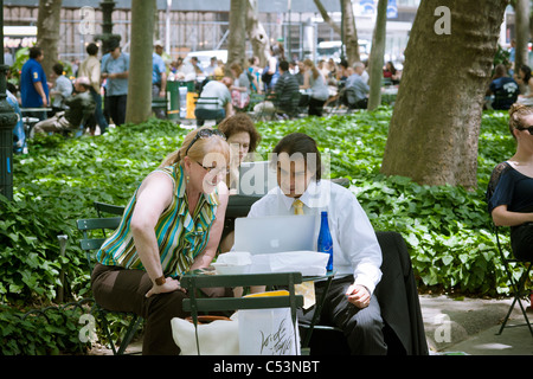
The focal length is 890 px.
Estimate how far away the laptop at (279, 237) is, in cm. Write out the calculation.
Endpoints: (234, 237), (317, 231)
Physical size ≈ 37.9 cm
Size in pixels = √((317 − 234)² + (237 − 231)²) = 83 px
Distance = focal length × physical size ÷ size in pixels = 890 × 37.9 ÷ 83 = 406.4 cm
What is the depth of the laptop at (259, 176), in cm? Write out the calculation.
Endpoints: (239, 178), (276, 178)
Physical size ≈ 25.0 cm
Size in pixels = 276 − 239 = 37 px
Distance = focal length × physical size ÷ size in pixels = 890 × 25.0 ÷ 37 = 601.4 cm
